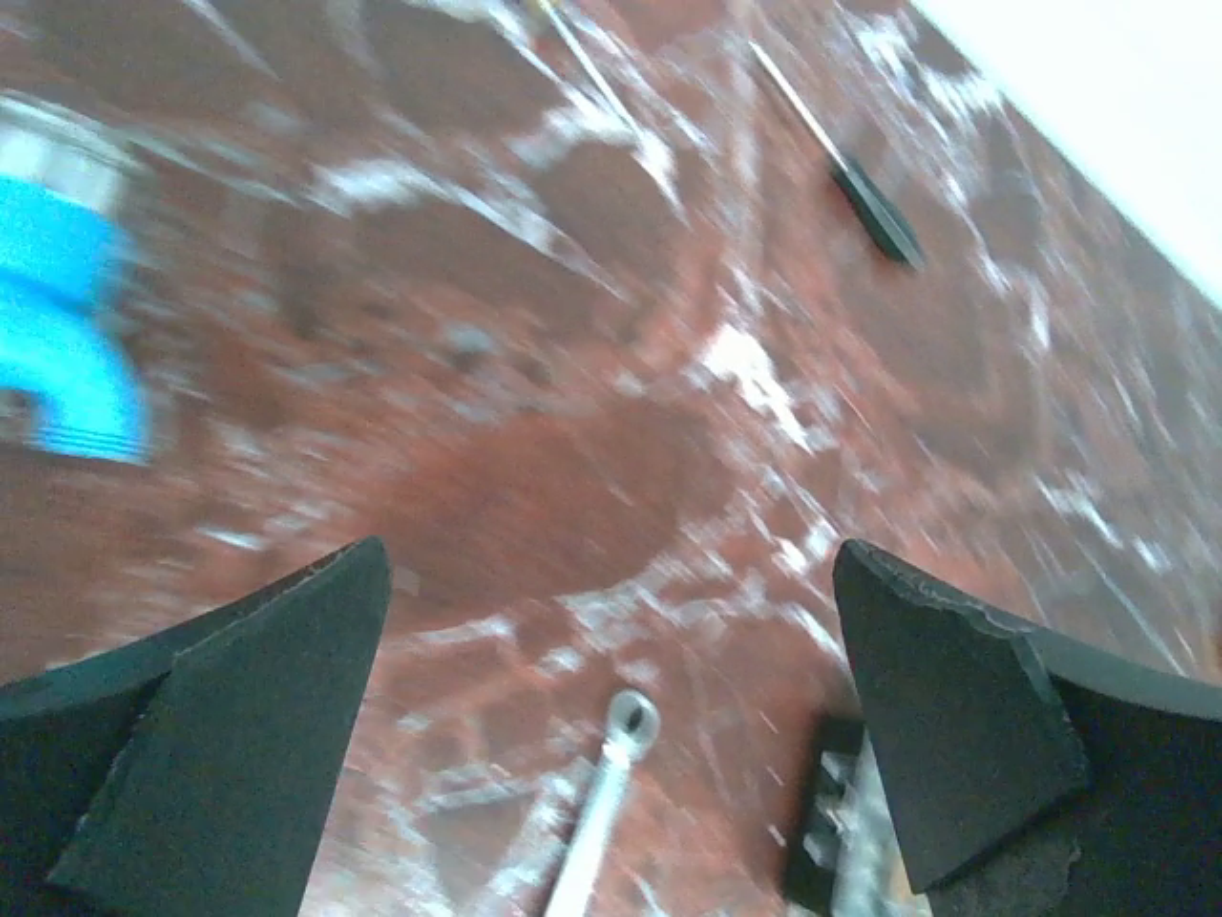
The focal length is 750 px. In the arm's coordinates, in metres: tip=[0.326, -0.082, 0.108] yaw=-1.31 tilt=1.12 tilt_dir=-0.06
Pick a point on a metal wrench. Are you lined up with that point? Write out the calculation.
Metal wrench: pixel (634, 721)
Where the gripper would land if it went straight down: (402, 558)
Error right in the picture ≈ 0.090 m
Error up in the picture ≈ -0.060 m
Picture right, in the arm's axes = (cos(yaw), sin(yaw)) = (cos(-1.31), sin(-1.31)) = (0.258, -0.966)
Picture up, in the arm's axes = (-sin(yaw), cos(yaw)) = (0.966, 0.258)
Move = error right × picture right + error up × picture up = 0.090 × (0.258, -0.966) + (-0.060) × (0.966, 0.258) = (-0.035, -0.102) m
Goal = tip + move = (0.326, -0.082) + (-0.035, -0.102) = (0.291, -0.184) m
Distance to move = √((-0.035)² + (-0.102)²) = 0.108 m
Lined up (within 0.02 m)? 0.108 ≥ 0.02, so no
